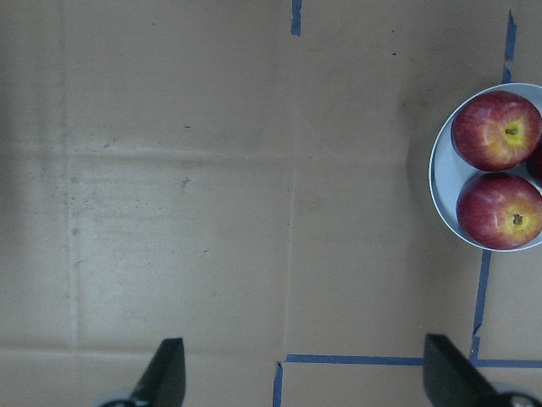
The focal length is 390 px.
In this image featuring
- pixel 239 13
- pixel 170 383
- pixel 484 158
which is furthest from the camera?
pixel 239 13

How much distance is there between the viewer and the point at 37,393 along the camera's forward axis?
469mm

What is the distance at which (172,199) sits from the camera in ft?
1.44

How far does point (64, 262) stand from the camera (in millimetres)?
447

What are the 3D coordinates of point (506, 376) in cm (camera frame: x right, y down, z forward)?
(28.7, 21.1, 47.9)

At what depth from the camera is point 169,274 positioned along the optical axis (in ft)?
1.48

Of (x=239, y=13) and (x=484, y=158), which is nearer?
(x=484, y=158)

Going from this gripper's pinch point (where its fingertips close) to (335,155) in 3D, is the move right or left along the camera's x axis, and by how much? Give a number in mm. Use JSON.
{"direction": "right", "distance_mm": 58}

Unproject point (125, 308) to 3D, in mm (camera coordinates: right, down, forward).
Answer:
(-170, 120, 456)

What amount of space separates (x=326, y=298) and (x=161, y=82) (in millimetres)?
304

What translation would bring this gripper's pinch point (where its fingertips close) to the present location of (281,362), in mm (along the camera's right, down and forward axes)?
(-1, 131, 310)

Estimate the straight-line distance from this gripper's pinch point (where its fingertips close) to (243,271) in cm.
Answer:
29.7

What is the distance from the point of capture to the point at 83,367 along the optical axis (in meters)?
0.47

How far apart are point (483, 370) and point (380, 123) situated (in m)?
0.33

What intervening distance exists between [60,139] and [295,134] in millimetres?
256

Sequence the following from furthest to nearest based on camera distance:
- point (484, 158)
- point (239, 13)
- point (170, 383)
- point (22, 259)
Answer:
point (22, 259) > point (239, 13) > point (484, 158) > point (170, 383)

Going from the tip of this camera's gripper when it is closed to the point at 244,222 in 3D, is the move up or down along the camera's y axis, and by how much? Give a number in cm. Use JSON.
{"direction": "up", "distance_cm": 3.8}

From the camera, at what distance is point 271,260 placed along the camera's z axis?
1.483 ft

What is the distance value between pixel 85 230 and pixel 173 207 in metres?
0.10

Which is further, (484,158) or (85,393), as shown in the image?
(85,393)

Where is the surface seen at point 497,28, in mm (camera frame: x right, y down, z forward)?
(242, -190, 420)

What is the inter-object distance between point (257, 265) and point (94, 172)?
0.684 ft

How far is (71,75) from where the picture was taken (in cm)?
41.9

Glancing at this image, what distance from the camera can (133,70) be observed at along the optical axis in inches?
16.52

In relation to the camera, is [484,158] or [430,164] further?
[430,164]

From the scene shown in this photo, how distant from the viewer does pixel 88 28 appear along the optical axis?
1.354 ft

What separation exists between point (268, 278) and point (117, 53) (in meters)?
0.30
